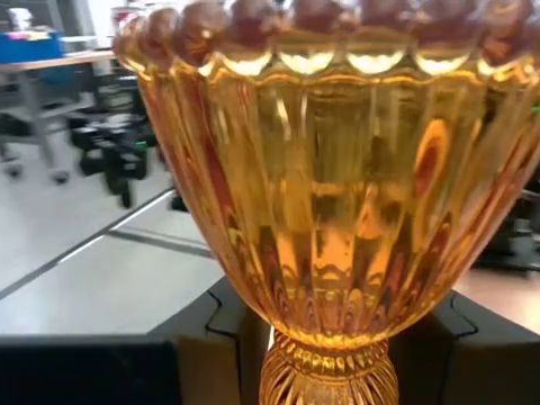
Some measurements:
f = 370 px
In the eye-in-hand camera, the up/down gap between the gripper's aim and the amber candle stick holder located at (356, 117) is 4.9 centimetres up.
